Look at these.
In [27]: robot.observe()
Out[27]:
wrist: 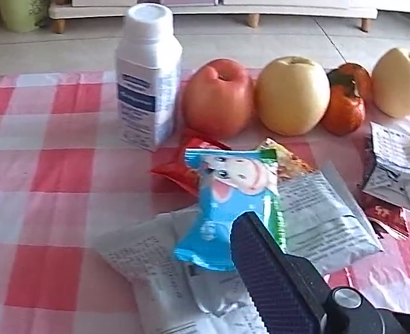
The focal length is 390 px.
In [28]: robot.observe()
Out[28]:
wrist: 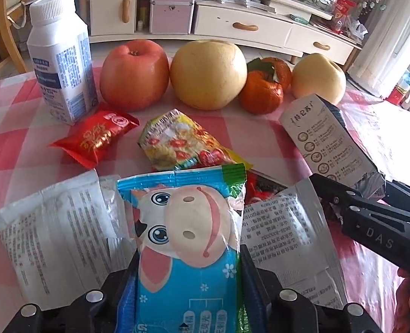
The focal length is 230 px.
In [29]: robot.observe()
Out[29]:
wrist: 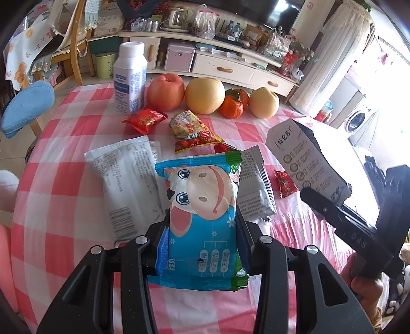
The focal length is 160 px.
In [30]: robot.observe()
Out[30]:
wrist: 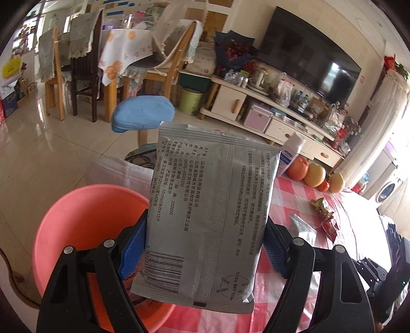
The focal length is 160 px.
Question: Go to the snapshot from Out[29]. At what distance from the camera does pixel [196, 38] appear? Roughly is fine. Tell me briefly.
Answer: Roughly 90 cm from the viewpoint.

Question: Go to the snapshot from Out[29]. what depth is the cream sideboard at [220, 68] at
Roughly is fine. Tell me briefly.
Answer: Estimated at 115 cm.

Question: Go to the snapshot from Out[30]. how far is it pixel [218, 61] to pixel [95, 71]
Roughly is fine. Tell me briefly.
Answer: The distance is about 104 cm.

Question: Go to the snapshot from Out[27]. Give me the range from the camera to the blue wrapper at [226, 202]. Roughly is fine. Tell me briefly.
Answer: I'd estimate 25 cm.

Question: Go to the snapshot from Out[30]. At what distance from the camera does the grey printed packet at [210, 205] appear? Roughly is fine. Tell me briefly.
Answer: Maybe 10 cm.

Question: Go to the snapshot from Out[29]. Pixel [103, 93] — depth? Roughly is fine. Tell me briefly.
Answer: 28 cm.

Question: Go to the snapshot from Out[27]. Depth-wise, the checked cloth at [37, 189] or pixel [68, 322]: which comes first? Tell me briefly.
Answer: Pixel [68, 322].

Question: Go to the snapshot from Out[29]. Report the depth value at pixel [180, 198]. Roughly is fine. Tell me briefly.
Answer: Pixel [180, 198] sits about 10 cm away.

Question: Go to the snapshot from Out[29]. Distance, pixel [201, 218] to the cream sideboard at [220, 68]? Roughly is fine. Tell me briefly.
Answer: ~139 cm

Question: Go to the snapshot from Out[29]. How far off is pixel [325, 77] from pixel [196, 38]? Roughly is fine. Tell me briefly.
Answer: The distance is about 135 cm.

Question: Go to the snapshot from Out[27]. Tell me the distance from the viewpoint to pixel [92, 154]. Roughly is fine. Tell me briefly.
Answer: Roughly 37 cm from the viewpoint.

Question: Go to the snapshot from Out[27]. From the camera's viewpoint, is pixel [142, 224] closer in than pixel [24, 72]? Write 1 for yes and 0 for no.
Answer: 1

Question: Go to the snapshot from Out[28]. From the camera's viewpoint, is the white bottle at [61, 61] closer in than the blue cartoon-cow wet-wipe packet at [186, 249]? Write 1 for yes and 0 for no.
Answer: 0

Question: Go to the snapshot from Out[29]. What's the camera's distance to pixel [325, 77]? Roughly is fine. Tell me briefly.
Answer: Estimated at 109 cm.

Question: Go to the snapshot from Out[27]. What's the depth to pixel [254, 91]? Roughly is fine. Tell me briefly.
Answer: About 39 cm.

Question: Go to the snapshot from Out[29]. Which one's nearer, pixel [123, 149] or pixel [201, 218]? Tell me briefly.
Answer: The closer one is pixel [201, 218].

